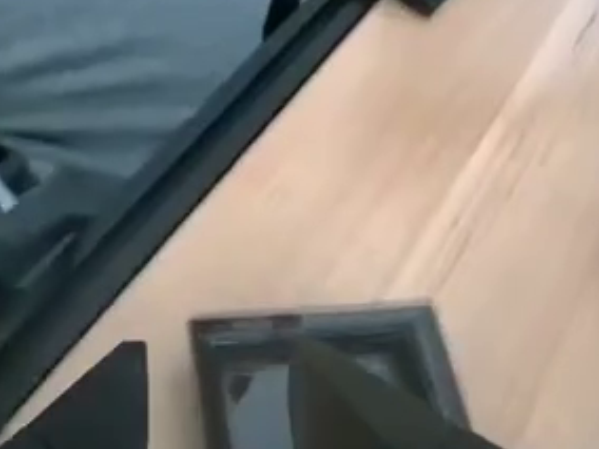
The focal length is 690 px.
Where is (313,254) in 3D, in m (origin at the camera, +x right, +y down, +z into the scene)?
(0.003, 0.008, 0.196)

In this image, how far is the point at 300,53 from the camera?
0.239 m

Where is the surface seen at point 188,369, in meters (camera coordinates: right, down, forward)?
(-0.027, 0.036, 0.166)

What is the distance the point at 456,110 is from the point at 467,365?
9.1cm

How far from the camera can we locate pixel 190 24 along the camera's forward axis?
356 mm

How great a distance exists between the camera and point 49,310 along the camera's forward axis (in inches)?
6.45

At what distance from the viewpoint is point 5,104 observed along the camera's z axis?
1.106 feet

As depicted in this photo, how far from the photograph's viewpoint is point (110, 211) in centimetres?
18.4

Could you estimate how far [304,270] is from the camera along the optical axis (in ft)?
0.630

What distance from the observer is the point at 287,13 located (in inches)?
10.78

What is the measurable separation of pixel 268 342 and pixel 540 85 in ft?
0.482

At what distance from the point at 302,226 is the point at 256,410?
0.057 m

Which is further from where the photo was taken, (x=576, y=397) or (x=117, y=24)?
(x=117, y=24)

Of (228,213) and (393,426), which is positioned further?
(228,213)

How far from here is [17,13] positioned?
340mm

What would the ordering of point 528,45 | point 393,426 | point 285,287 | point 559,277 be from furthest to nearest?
point 528,45 > point 559,277 > point 285,287 > point 393,426

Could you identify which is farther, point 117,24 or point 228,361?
point 117,24

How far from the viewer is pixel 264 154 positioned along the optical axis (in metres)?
0.211

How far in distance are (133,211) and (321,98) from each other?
77mm

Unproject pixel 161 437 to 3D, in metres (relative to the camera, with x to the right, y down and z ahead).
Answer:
(-0.032, 0.050, 0.156)

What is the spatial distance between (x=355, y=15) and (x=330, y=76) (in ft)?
0.110

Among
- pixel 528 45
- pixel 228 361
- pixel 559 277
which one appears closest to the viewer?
pixel 228 361

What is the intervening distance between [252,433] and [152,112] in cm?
22.5
